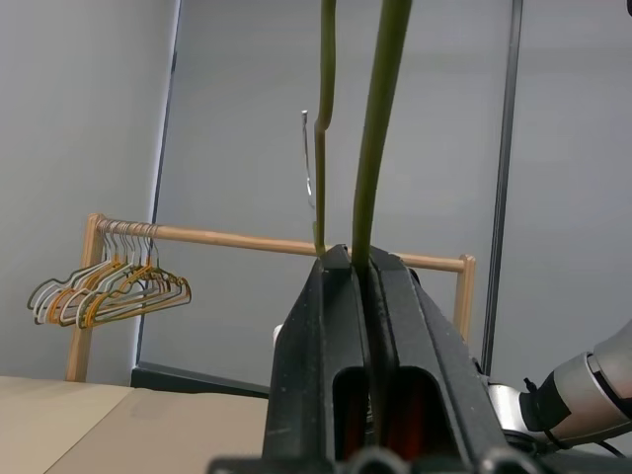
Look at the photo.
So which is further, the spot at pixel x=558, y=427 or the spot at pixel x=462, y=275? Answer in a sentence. It would be the spot at pixel x=462, y=275.
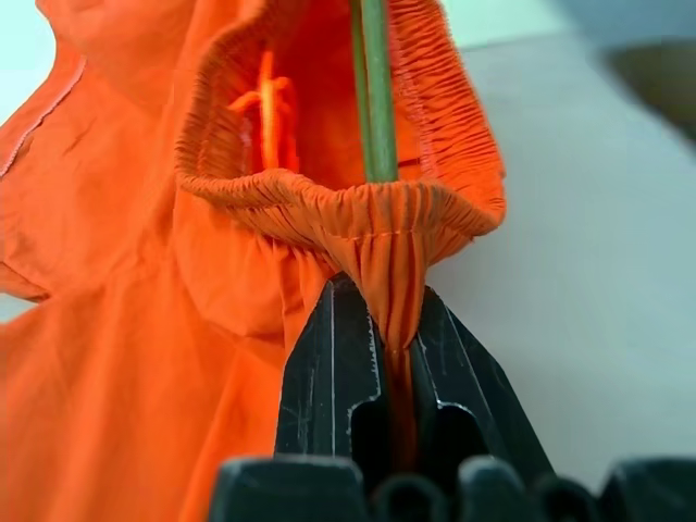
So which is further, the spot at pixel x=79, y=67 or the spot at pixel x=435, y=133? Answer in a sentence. It would be the spot at pixel x=79, y=67.
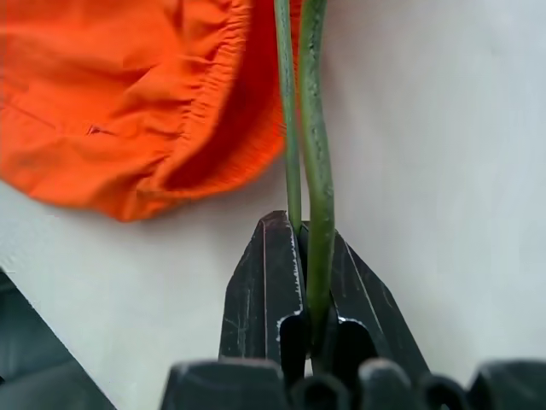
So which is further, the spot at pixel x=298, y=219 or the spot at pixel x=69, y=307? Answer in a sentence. It would be the spot at pixel x=69, y=307.
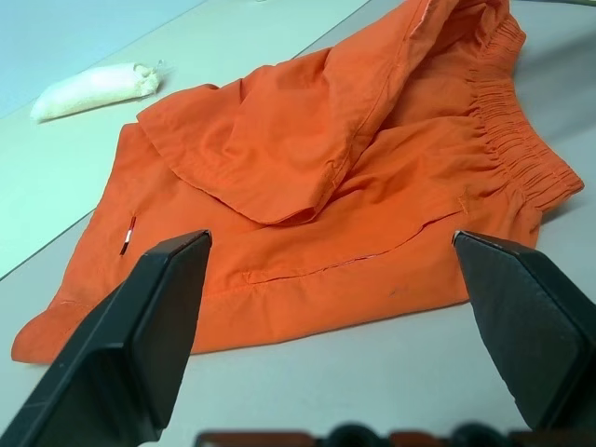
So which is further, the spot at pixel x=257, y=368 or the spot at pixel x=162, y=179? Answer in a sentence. It would be the spot at pixel x=162, y=179.
